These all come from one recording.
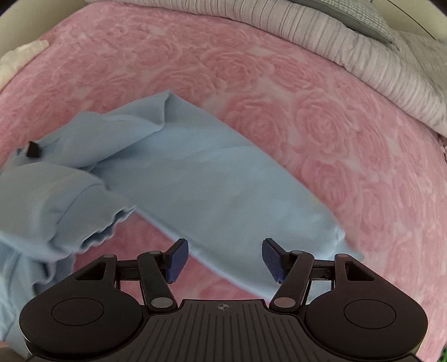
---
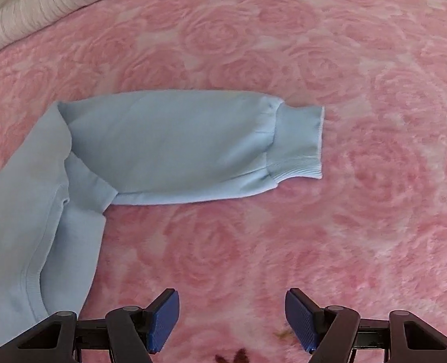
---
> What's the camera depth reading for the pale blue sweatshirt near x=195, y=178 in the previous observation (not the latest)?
238 mm
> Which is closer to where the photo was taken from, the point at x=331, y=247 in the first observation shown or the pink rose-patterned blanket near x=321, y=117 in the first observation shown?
the point at x=331, y=247 in the first observation shown
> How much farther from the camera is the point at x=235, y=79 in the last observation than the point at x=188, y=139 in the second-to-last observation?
114 mm
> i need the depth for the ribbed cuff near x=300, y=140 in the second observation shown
299 mm
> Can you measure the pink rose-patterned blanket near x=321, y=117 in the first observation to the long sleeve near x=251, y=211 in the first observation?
203 mm
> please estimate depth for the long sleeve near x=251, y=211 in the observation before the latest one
228 mm
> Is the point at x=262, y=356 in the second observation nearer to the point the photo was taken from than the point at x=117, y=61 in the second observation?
yep
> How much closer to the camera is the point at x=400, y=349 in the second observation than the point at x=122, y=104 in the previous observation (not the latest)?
218 mm
